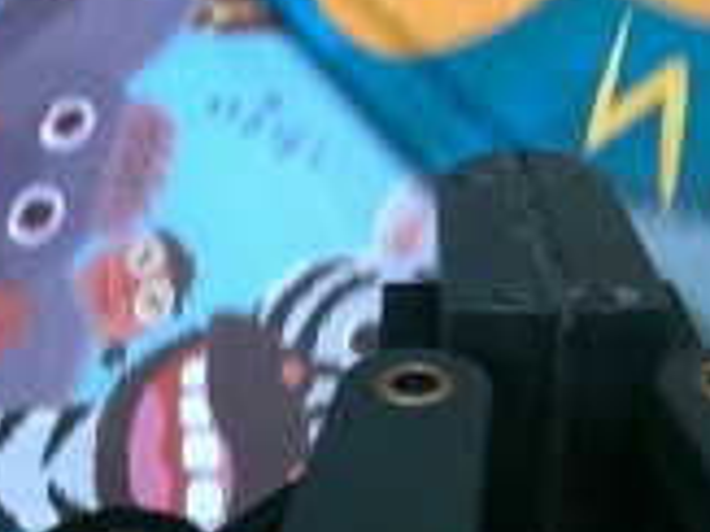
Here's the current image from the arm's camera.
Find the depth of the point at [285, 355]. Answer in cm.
12.3 cm.
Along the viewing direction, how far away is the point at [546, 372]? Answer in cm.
7.4 cm.
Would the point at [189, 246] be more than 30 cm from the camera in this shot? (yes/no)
No.
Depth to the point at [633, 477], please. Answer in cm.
7.5 cm.
